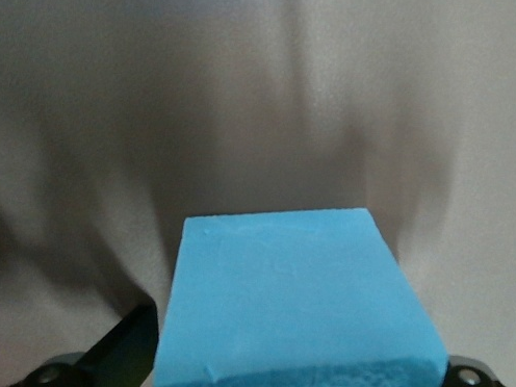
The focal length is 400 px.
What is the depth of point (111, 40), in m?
0.10
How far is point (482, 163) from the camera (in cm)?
13.4
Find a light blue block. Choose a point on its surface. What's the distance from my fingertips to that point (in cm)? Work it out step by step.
Where the fingertips would meet: pixel (274, 327), depth: about 16.4 cm
Light blue block: pixel (298, 320), depth: about 9.2 cm
Forward = object depth - fingertip depth = 9.2 - 16.4 = -7.2 cm
Right of the fingertips: about 1.0 cm
Down from the fingertips: about -2.9 cm
Straight-line distance = sqrt(forward^2 + right^2 + down^2) = sqrt((-7.2)^2 + 1.0^2 + (-2.9)^2) = 7.8 cm
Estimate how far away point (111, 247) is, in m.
0.13
